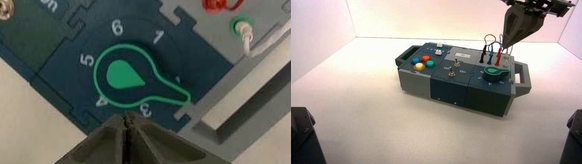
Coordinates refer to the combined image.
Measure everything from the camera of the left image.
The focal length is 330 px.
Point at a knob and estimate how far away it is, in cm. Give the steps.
Position in the image: (124, 77)
Edges: (140, 47), (142, 102)
Apparent size = √((142 - 140)² + (102 - 47)²) = 55 px
Real size ≈ 3.6 cm
Depth = focal length × real size / apparent size = 330 × 3.6 / 55 = 21.6 cm
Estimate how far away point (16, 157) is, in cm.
36.7
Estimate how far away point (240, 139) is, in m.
0.22
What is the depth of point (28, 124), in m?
0.35
